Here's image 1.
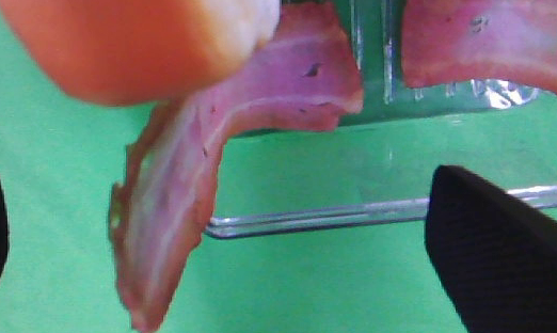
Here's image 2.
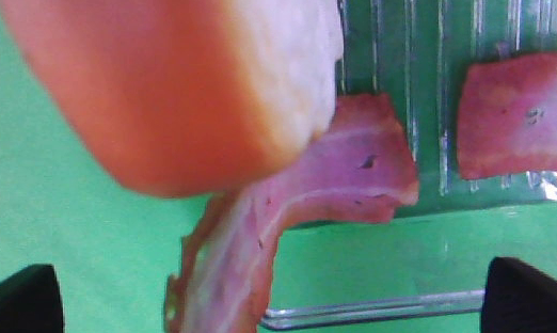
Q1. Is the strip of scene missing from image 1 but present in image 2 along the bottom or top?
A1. top

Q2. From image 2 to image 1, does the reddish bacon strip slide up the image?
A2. yes

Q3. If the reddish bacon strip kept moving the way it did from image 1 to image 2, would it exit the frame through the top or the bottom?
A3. the bottom

